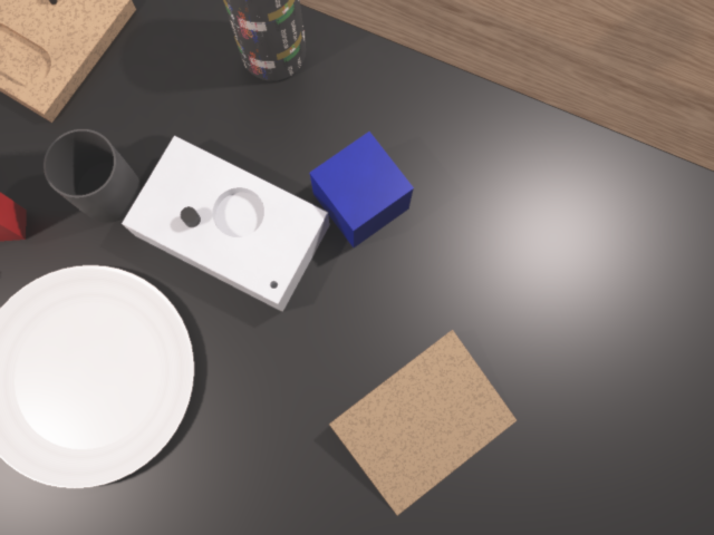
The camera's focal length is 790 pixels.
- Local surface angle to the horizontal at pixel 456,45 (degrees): 0
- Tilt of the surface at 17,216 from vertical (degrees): 0
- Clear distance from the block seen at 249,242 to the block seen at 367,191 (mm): 4
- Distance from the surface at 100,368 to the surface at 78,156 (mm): 160
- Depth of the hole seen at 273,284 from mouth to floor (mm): 10
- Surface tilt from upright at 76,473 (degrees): 68
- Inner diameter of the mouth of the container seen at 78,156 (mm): 48
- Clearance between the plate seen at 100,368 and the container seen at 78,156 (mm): 37
